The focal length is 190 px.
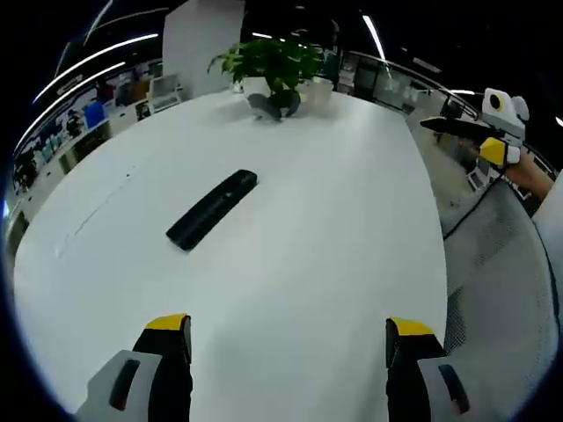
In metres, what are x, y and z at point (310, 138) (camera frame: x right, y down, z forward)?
(0.045, -0.213, 0.410)

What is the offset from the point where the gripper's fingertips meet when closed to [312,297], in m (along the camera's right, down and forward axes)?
(0.023, 0.018, 0.047)

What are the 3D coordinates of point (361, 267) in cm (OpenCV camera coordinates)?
(7.9, 4.6, 19.8)

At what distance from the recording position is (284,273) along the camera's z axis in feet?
0.61

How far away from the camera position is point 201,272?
17.3cm

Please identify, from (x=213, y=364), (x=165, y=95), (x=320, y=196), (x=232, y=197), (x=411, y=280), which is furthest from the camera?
(x=165, y=95)

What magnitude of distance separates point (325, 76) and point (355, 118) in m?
1.07

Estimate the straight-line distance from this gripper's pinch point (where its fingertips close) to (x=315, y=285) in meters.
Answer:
0.06

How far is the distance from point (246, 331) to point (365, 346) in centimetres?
11.2

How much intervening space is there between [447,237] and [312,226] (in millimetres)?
262

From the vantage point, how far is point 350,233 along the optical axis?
0.750 ft

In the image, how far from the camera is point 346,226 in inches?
9.27

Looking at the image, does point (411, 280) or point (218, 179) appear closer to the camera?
point (411, 280)

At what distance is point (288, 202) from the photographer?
253mm

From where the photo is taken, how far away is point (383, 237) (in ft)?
0.76

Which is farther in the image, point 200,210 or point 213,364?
point 200,210

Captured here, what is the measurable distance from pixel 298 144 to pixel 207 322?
1.205 ft

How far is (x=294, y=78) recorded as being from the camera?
44.1 centimetres

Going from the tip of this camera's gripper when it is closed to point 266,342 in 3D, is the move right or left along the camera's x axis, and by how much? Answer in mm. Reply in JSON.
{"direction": "left", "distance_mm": 20}

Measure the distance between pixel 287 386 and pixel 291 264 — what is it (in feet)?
0.41

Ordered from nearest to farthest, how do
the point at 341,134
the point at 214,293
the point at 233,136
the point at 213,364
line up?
1. the point at 213,364
2. the point at 214,293
3. the point at 233,136
4. the point at 341,134

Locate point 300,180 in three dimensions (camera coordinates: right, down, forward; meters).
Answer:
(0.014, -0.073, 0.288)

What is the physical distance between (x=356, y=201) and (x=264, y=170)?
158mm

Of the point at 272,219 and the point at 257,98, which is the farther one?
the point at 257,98

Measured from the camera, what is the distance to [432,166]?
7.556 ft

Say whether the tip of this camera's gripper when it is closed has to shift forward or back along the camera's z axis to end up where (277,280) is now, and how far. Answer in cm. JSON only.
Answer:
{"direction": "forward", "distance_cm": 5.6}

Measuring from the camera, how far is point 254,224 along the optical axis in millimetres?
222
